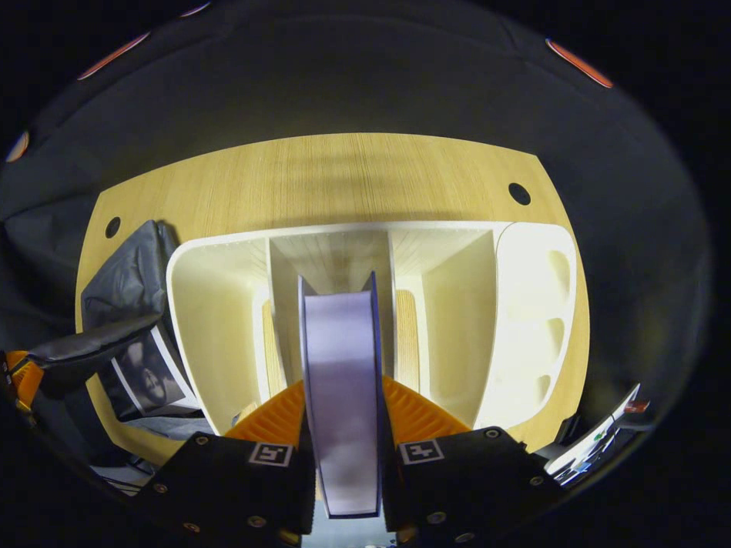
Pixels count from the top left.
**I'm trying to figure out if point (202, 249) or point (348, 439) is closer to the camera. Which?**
Point (348, 439).

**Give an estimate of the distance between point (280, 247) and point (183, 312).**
Around 10 cm.

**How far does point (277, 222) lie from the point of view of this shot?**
Around 34 cm.

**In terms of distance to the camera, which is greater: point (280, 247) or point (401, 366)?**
Point (401, 366).

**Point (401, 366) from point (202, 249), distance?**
Around 29 cm.

